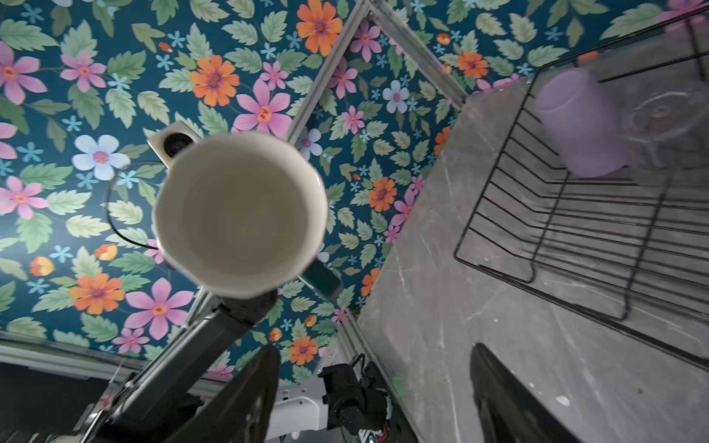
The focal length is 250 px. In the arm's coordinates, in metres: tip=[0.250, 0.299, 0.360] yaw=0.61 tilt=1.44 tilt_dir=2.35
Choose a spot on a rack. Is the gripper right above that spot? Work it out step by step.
Rack: pixel (621, 240)
Spot straight below the gripper: below the picture
Error right in the picture ≈ 0.105 m
Error up in the picture ≈ 0.185 m
Picture right, in the arm's axes = (cos(yaw), sin(yaw)) = (cos(0.61), sin(0.61)) = (0.820, 0.573)
Picture up, in the arm's axes = (-sin(yaw), cos(yaw)) = (-0.573, 0.820)
Move = error right × picture right + error up × picture up = 0.105 × (0.820, 0.573) + 0.185 × (-0.573, 0.820) = (-0.020, 0.212) m
Goal = tip + move = (0.250, 0.299) + (-0.020, 0.212) = (0.230, 0.511) m
Length of the move = √((-0.020)² + 0.212²) = 0.213 m
Lined up (within 0.02 m)? 0.213 ≥ 0.02, so no
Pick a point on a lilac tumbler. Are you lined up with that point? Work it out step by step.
Lilac tumbler: pixel (579, 117)
Spot straight below the gripper: below the picture
Error right in the picture ≈ 0.158 m
Error up in the picture ≈ 0.261 m
Picture right, in the arm's axes = (cos(yaw), sin(yaw)) = (cos(0.61), sin(0.61)) = (0.820, 0.573)
Picture up, in the arm's axes = (-sin(yaw), cos(yaw)) = (-0.573, 0.820)
Move = error right × picture right + error up × picture up = 0.158 × (0.820, 0.573) + 0.261 × (-0.573, 0.820) = (-0.020, 0.305) m
Goal = tip + move = (0.250, 0.299) + (-0.020, 0.305) = (0.230, 0.604) m
Length of the move = √((-0.020)² + 0.305²) = 0.306 m
Lined up (within 0.02 m)? 0.306 ≥ 0.02, so no
